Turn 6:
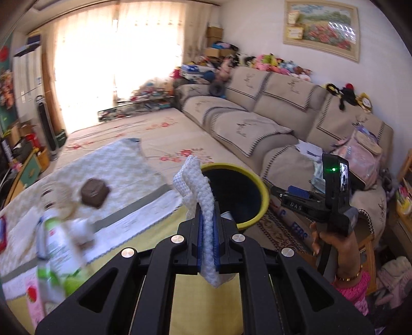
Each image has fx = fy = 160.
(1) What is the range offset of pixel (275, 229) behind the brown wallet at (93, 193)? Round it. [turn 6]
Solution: 76 cm
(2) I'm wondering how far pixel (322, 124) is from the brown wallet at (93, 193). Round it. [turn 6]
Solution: 156 cm
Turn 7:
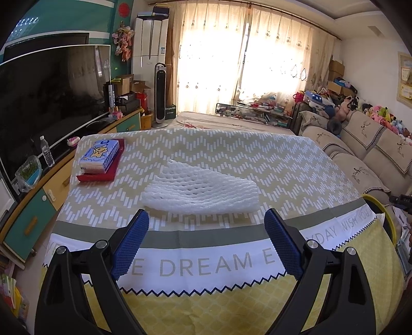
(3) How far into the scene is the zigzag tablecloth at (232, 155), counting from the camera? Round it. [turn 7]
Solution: 31 cm
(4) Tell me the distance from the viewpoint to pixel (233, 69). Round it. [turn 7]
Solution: 220 cm
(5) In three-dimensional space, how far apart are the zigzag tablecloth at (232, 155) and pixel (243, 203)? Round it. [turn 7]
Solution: 15 cm
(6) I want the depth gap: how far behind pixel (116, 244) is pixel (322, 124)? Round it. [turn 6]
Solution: 84 cm
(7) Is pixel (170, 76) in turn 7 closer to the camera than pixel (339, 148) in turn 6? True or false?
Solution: False
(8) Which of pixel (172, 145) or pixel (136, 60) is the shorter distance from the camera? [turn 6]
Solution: Pixel (172, 145)
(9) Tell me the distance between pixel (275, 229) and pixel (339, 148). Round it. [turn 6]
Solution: 74 cm
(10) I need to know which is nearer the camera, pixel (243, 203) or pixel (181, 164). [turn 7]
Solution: Pixel (243, 203)
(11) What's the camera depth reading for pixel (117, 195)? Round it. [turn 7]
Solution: 20 cm
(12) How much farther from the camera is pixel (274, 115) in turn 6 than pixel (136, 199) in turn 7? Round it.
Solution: 127 cm
